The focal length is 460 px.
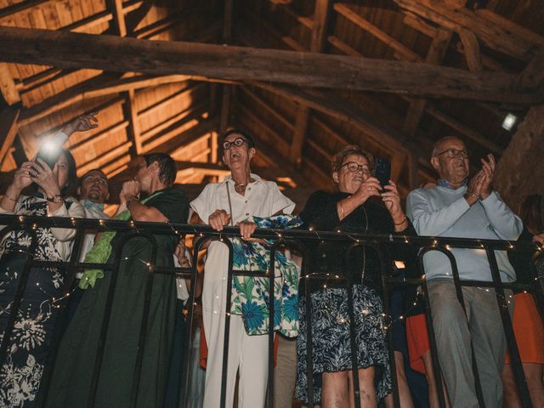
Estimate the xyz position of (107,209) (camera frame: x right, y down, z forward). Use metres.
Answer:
(-3.24, 0.11, 9.16)

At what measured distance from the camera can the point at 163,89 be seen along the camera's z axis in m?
8.02

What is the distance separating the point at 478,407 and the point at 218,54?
3979 mm

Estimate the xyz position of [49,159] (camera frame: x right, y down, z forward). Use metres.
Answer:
(-1.25, -0.25, 2.62)

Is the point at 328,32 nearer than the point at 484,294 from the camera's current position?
No

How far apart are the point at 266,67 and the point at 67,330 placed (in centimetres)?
344

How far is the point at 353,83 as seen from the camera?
4840mm

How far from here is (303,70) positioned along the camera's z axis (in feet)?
15.7

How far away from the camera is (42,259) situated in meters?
2.29

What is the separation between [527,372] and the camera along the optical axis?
2.28 m

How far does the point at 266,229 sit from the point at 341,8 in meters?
4.70

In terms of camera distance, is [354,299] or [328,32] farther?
[328,32]

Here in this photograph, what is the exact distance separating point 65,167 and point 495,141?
198 inches

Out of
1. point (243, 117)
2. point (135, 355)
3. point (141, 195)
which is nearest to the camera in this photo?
point (135, 355)

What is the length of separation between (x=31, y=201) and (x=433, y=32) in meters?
4.62

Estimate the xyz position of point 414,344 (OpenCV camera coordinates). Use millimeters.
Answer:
(716, 708, 2338)

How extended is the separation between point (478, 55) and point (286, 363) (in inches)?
155

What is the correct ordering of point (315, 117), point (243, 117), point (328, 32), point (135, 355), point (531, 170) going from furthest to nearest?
point (243, 117), point (315, 117), point (328, 32), point (531, 170), point (135, 355)

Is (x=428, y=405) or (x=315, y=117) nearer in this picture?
(x=428, y=405)

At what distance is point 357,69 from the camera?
4.84 m

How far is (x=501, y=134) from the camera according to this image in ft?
18.4

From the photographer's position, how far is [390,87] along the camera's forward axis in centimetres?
484

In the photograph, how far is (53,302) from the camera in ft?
7.20
